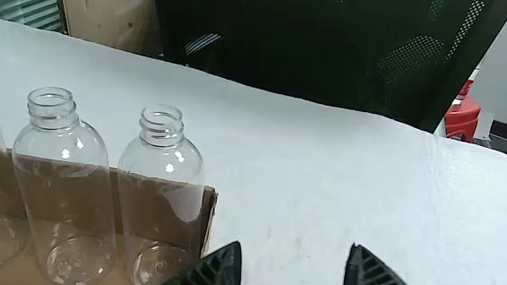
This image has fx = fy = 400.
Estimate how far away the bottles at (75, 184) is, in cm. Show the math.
Actual size ~ 4.1 cm
Edge pixels: (22, 195), (108, 178)
Size in pixels = sqrt((108 - 22)**2 + (195 - 178)**2) = 88 px
Depth = focal length * actual size / size in pixels = 400 * 4.1 / 88 = 18.6 cm
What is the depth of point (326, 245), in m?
0.289
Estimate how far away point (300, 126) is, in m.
0.406
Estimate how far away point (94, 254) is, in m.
0.236
